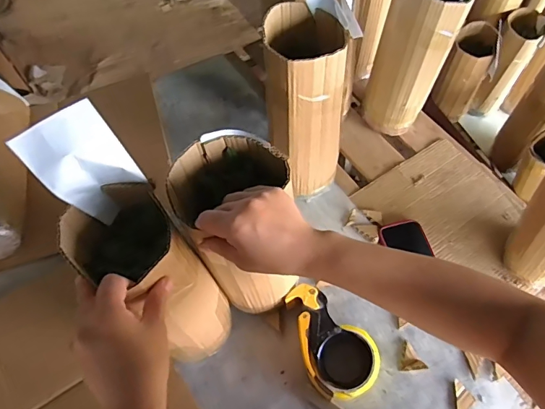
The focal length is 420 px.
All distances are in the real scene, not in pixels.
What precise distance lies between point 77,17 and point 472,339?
2497mm

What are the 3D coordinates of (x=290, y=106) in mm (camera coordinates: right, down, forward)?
(26, -131, 568)

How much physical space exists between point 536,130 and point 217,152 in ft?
2.92

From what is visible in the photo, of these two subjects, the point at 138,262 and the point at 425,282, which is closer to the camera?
the point at 425,282

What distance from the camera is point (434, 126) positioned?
847mm

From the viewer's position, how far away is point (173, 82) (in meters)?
0.96

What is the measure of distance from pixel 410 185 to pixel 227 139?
1.458ft

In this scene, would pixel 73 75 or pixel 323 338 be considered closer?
pixel 323 338

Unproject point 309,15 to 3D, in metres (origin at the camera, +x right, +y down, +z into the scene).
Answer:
(0.053, -0.262, 0.586)

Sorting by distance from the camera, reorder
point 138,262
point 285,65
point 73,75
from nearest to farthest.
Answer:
point 138,262 → point 285,65 → point 73,75

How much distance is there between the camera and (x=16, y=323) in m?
0.71

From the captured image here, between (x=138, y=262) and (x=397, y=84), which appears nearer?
(x=138, y=262)

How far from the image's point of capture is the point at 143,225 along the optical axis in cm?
45.2

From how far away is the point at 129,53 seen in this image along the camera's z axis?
6.905 feet

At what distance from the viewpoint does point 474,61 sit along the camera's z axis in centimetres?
97.7

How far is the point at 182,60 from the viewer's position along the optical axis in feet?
6.42

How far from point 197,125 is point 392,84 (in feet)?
1.34

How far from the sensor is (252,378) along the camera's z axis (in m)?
0.62

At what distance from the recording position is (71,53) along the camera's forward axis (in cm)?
219.1

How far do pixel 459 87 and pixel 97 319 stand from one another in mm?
1086

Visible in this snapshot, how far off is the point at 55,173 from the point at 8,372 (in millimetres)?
416

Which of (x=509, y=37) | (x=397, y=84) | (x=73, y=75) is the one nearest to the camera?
(x=397, y=84)

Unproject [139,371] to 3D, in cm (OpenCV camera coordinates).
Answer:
(-10.2, 13.1, 33.9)
